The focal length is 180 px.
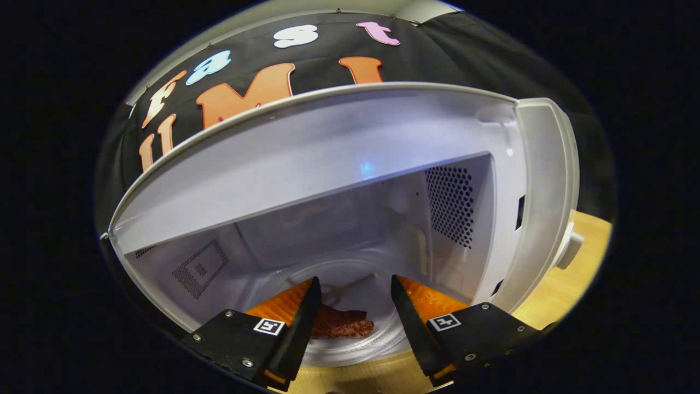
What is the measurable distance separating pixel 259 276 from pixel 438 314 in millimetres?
337

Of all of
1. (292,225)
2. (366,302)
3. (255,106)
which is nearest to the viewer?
(366,302)

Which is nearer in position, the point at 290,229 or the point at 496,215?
the point at 496,215

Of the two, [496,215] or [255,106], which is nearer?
[496,215]

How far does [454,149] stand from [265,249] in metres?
0.346

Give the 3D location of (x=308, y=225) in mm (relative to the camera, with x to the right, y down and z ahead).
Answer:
(-76, 49, 299)

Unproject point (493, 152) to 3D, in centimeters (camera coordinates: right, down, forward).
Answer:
(7.2, -2.8, 6.3)

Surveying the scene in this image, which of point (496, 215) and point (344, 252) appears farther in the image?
point (344, 252)

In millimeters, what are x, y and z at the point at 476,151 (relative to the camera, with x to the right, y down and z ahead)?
(56, -26, 61)

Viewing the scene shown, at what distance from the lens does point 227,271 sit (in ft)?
0.773

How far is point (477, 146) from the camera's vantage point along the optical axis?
61 millimetres

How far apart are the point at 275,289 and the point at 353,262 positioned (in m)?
0.151

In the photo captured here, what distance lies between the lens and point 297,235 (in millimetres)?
301

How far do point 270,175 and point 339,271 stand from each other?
25.7cm

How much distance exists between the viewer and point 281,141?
49 millimetres

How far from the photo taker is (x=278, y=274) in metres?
0.287

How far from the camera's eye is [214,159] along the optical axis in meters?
0.046

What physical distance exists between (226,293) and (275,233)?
0.162 meters

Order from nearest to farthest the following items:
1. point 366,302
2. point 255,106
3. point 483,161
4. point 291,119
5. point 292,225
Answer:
1. point 291,119
2. point 483,161
3. point 366,302
4. point 292,225
5. point 255,106

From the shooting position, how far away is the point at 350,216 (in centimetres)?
30.2

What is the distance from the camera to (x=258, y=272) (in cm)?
29.6

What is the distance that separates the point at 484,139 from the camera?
0.061 meters

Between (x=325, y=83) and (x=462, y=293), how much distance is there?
0.624 meters
